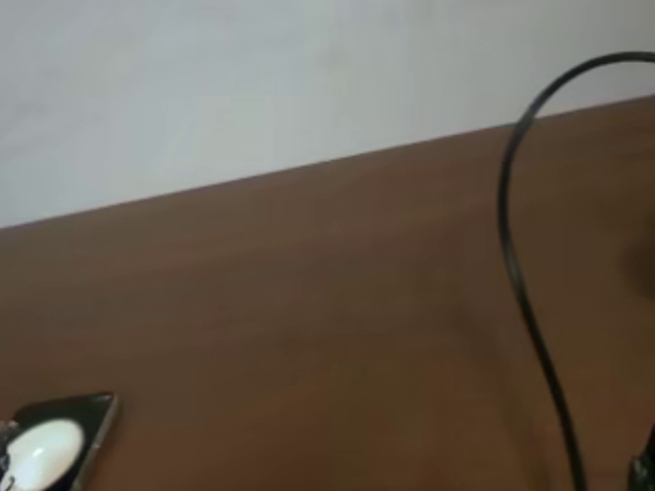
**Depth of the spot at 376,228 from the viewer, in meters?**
0.510 meters

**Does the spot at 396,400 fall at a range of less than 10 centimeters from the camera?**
nope

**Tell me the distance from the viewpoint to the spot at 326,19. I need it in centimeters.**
57.0 centimeters

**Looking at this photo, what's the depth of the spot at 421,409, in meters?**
0.346 meters

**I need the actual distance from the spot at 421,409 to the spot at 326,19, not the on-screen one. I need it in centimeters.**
36.0 centimeters

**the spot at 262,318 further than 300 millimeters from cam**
yep

